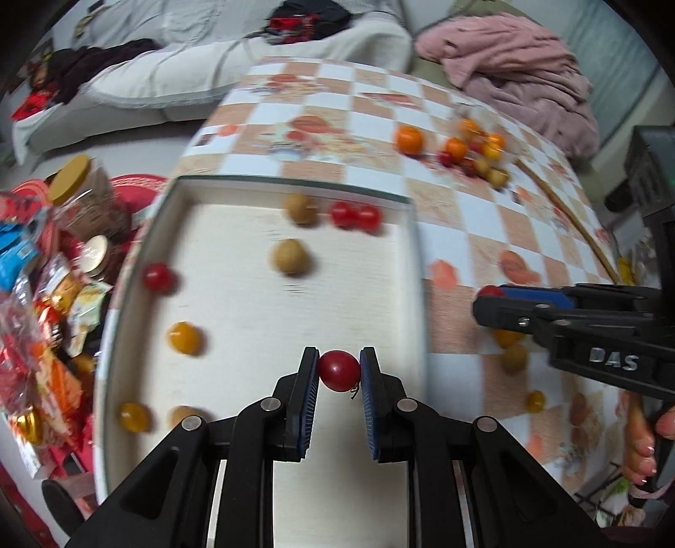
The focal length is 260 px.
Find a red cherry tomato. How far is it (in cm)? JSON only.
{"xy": [338, 370], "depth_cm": 10.7}
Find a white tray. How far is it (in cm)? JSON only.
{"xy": [405, 236], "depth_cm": 21.0}
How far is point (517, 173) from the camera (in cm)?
33.0
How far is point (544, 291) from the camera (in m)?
0.128
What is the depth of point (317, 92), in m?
0.322
